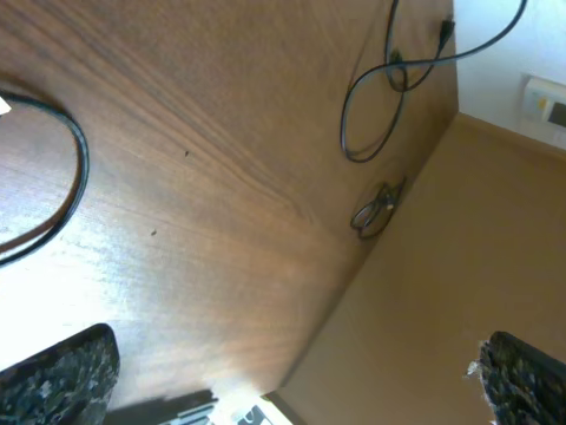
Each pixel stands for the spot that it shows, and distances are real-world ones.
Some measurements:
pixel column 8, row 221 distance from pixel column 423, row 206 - 0.829 m
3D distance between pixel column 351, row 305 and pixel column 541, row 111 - 0.572 m
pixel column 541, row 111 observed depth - 0.692 m
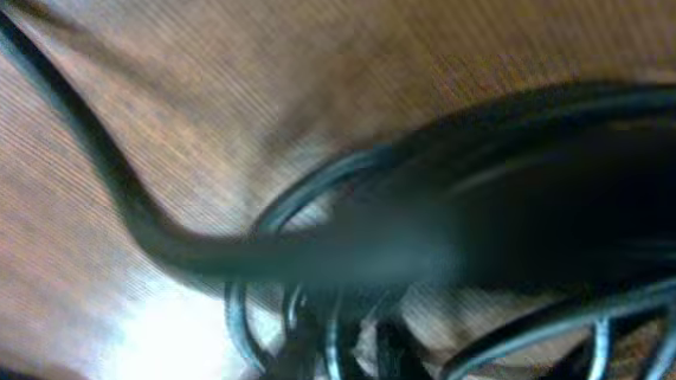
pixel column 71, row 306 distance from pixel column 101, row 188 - 0.058 m
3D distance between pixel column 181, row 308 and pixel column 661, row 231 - 0.142 m
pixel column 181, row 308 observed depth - 0.131 m
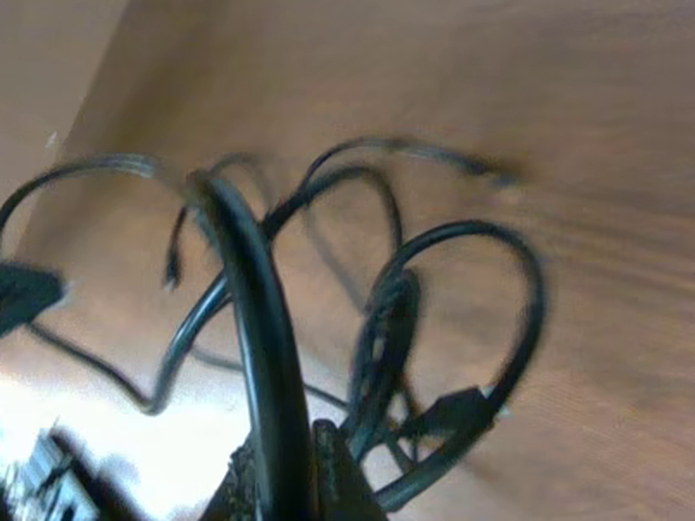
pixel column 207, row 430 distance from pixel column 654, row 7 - 0.441 m
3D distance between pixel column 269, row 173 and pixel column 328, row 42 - 0.141 m
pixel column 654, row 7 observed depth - 0.347 m
